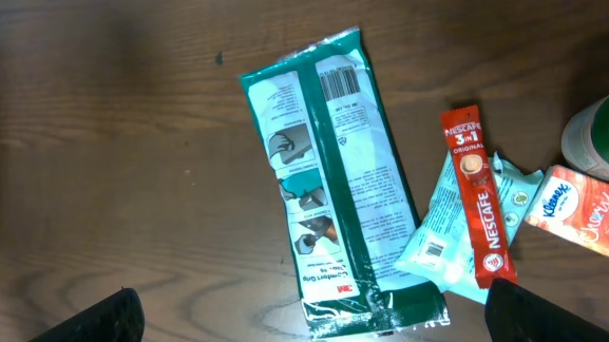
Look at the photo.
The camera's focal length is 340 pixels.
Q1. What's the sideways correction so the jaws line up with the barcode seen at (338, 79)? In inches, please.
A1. Approximately 1.2 in to the right.

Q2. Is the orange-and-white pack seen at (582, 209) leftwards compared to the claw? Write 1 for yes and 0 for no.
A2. 0

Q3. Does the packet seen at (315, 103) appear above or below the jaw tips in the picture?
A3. The packet seen at (315, 103) appears above the jaw tips in the picture.

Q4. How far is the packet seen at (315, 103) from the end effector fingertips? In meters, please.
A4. 0.281 m in a straight line.

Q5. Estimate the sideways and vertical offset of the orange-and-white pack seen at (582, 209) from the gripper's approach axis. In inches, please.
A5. It's 8.6 in to the right and 2.2 in down.

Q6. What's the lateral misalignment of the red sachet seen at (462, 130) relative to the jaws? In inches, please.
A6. Roughly 5.3 in to the right.

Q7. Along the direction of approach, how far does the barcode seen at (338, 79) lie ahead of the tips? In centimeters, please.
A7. Close to 28.9 cm.

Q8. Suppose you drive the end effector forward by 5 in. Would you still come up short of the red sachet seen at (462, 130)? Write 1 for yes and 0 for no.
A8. 1

